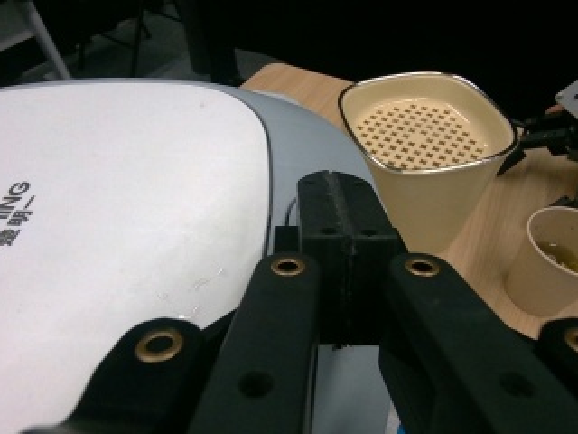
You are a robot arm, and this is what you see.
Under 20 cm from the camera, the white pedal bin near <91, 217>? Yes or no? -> yes
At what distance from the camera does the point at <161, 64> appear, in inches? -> around 78.2 in
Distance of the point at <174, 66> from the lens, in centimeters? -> around 197.3 cm
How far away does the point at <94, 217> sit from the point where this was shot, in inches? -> around 4.7 in
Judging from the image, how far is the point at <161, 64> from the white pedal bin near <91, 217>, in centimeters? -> around 209.9 cm
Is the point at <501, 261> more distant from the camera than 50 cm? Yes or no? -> no
